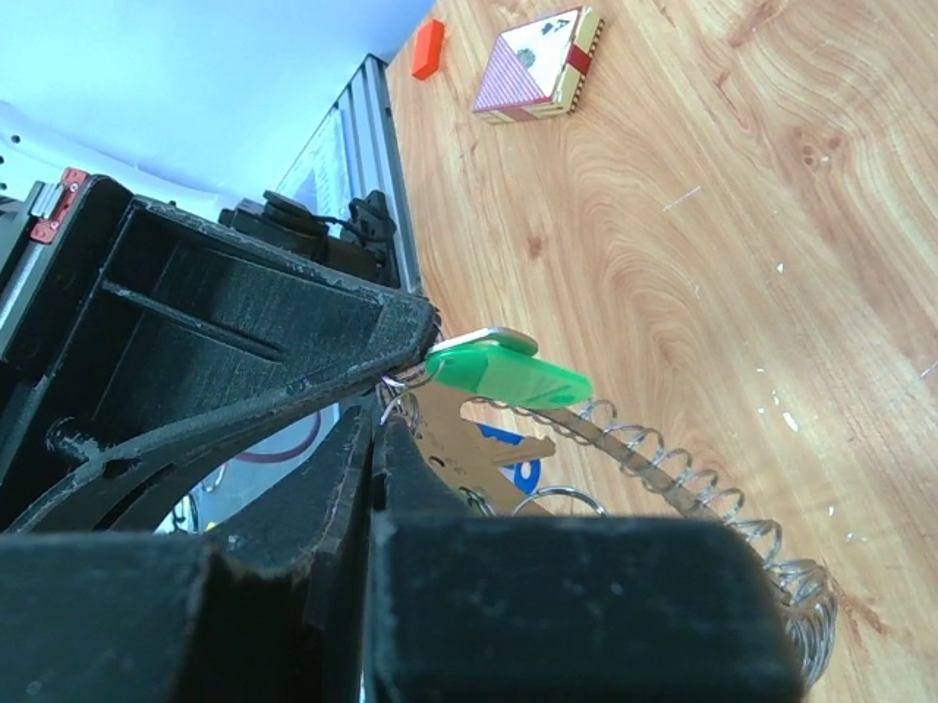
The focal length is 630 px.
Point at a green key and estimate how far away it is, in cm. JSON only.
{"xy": [506, 375], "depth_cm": 15.7}
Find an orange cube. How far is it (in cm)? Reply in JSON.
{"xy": [427, 49], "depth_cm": 58.8}
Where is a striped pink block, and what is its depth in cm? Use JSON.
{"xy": [537, 62], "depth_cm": 43.3}
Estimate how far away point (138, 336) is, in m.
0.162
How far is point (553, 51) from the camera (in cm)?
42.1
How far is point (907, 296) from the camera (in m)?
0.241
